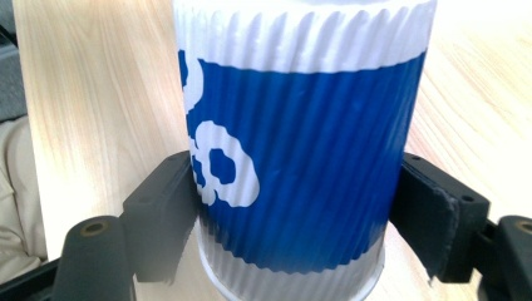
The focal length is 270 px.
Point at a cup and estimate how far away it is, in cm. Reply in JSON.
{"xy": [300, 68], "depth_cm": 5.0}
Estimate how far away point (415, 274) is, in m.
0.203
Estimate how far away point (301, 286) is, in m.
0.073
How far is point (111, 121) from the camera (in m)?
0.251
